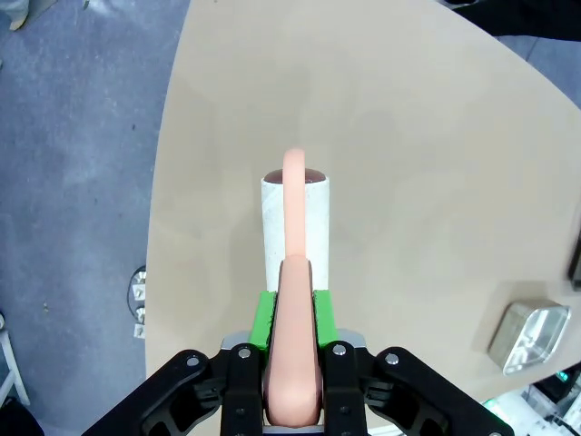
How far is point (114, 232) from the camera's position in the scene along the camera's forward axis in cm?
108.5

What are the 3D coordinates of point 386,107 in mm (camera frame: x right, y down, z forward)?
(100, -119, 315)

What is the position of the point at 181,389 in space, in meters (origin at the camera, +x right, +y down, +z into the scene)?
(-0.033, 0.051, 0.089)

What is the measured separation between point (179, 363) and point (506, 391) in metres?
0.75

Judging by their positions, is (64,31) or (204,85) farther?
(64,31)

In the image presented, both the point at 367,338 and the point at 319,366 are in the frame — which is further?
the point at 367,338

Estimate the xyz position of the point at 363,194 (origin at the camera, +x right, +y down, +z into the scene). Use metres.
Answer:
(0.076, -0.029, 0.333)

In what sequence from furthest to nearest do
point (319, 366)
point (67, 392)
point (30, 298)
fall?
point (67, 392) → point (30, 298) → point (319, 366)

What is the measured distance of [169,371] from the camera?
0.304 feet

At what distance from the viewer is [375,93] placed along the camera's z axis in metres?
0.31

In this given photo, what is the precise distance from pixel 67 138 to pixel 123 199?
31.2cm

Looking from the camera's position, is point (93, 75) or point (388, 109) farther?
point (93, 75)

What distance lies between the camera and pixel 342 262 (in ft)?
1.14

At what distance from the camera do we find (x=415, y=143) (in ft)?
1.09

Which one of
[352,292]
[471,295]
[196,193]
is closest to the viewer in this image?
[196,193]

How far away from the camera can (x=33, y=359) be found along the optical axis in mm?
1103

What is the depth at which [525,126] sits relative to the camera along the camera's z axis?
0.37 meters

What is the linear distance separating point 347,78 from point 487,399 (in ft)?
2.14

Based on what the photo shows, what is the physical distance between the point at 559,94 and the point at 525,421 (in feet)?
2.93

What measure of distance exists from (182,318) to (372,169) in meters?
0.25

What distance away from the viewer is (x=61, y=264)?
105.5 centimetres

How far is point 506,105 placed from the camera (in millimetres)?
355

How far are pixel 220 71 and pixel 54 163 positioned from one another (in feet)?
3.44
